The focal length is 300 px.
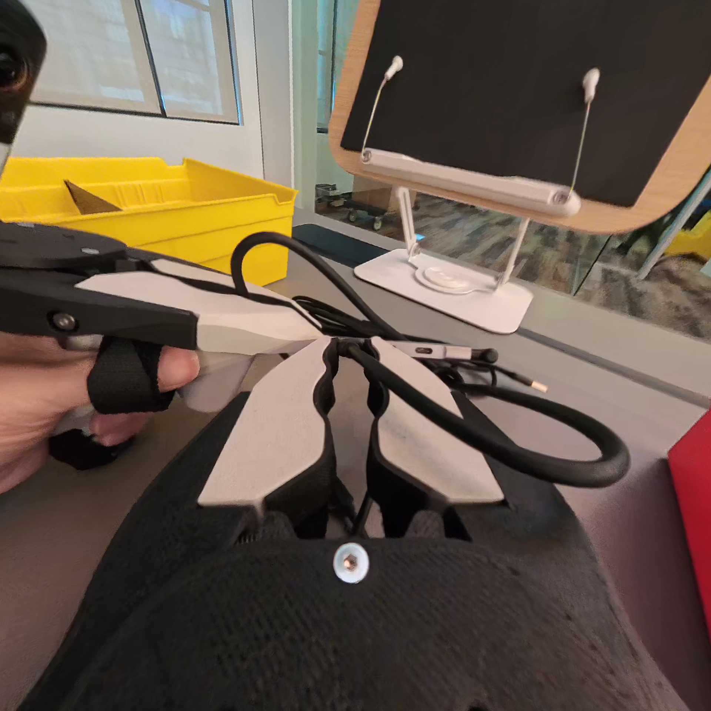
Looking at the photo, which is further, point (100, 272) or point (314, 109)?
point (314, 109)

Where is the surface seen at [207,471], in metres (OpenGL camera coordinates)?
(-0.035, -0.027, -0.070)

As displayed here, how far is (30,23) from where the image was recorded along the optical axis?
0.103 metres

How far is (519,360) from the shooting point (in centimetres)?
30.3

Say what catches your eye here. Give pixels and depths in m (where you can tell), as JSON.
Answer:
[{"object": "thick black usb-c cable", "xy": [576, 471]}, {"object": "yellow bin", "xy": [173, 215], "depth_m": 0.233}, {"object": "loose plug", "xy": [538, 386], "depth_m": 0.260}]

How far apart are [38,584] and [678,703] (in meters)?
0.204

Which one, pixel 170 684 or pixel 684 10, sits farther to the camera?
pixel 684 10

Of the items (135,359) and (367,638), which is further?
(135,359)

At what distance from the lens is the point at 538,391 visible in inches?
10.52

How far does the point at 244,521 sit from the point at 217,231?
27.5 cm

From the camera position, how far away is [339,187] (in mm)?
4190

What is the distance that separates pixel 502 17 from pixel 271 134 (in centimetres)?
341.9

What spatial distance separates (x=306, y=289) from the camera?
0.364 m

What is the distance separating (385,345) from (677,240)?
5.690m

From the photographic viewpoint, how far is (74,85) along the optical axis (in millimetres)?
1937

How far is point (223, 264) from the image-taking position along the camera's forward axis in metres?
0.296

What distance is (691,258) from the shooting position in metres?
3.840

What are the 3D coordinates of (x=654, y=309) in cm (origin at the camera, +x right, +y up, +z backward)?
(237.6, 36.6, -237.0)
